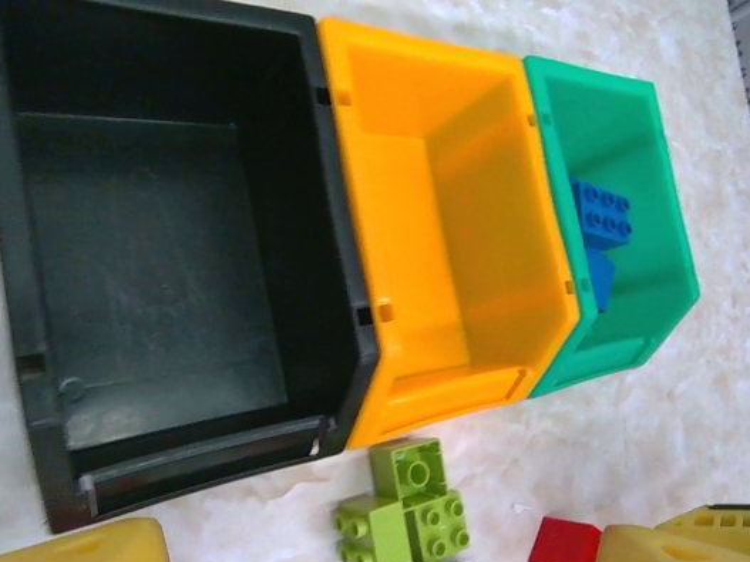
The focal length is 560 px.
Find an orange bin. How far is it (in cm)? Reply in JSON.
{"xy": [464, 256], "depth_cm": 33.4}
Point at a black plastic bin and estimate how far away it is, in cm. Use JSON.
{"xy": [192, 333], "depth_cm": 25.8}
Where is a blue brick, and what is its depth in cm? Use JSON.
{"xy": [604, 209], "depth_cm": 35.0}
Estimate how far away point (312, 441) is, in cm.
24.5
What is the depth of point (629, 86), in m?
0.337
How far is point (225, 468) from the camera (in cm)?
22.8
